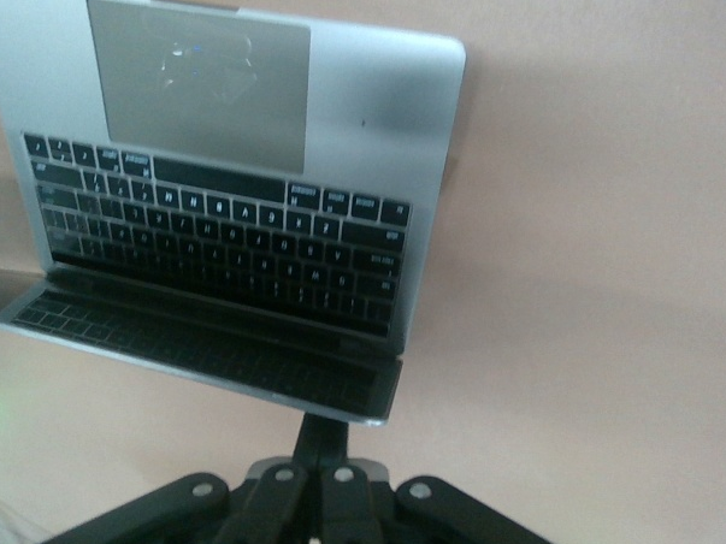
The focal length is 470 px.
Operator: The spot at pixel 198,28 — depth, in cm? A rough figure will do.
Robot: Looks like 26 cm.
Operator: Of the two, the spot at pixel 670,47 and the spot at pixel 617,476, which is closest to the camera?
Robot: Pretty sure it's the spot at pixel 670,47.
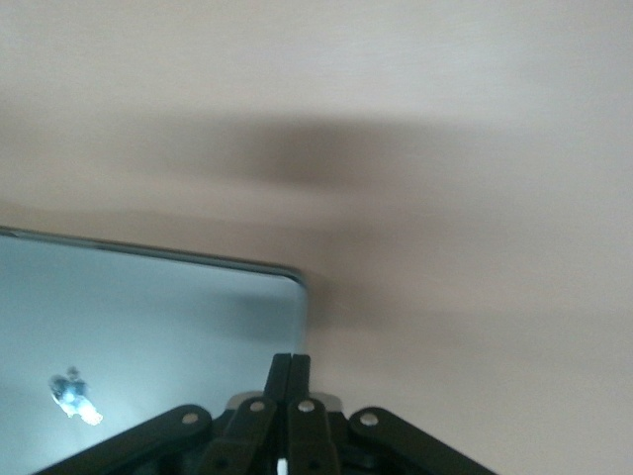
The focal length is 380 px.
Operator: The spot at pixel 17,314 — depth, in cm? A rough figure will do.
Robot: Looks like 25 cm.
